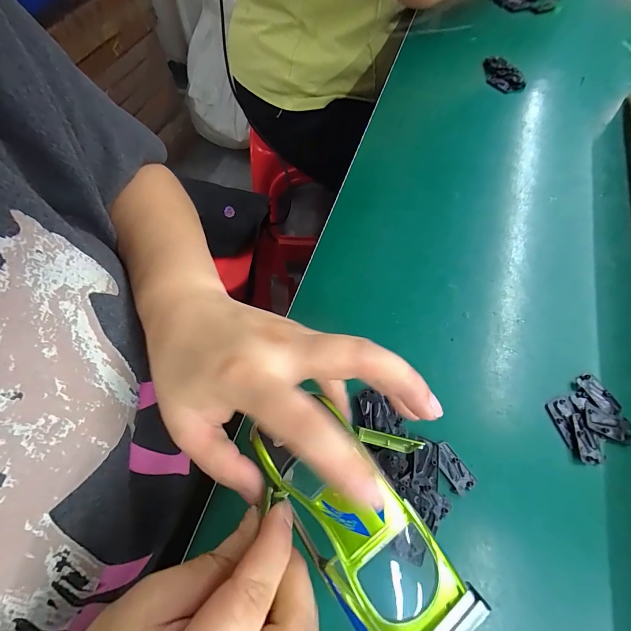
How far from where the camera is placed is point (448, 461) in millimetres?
237

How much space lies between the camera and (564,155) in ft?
1.203

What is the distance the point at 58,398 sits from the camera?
0.559 feet

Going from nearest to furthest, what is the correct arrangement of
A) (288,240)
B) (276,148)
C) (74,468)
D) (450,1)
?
(74,468)
(450,1)
(276,148)
(288,240)

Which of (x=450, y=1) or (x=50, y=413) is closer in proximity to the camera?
(x=50, y=413)

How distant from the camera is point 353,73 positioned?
22.43 inches

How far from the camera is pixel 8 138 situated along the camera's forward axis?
0.180m

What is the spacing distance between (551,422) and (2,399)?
1.061ft

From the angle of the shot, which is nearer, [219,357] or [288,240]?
[219,357]

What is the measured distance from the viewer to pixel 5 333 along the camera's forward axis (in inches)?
6.29

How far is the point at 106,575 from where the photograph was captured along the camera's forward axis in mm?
192

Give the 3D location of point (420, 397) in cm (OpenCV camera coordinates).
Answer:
(4.8, 3.8, 15.9)

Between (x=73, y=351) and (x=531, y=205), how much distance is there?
392 mm

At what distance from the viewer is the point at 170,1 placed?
1229 millimetres

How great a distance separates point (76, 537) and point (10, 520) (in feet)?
0.111

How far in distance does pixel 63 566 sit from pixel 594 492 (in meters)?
0.316

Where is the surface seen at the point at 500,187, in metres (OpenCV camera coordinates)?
(0.184, -0.128, 0.348)

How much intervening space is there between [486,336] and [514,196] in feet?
0.525

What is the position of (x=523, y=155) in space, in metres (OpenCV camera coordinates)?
(0.223, -0.171, 0.372)

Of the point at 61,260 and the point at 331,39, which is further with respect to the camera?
the point at 331,39

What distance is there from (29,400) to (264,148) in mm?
771

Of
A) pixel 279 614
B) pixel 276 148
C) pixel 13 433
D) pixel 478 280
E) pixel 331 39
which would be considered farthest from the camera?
pixel 276 148

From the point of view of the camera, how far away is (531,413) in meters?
0.253
